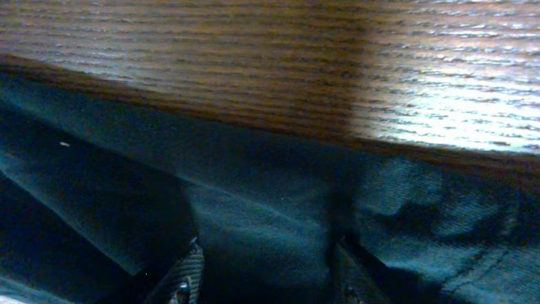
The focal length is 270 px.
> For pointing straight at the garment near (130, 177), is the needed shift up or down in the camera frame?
up
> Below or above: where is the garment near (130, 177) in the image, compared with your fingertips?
above
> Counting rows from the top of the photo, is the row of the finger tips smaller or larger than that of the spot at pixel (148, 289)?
smaller
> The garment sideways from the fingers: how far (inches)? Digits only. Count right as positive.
-1.9
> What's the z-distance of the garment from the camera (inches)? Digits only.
3.8
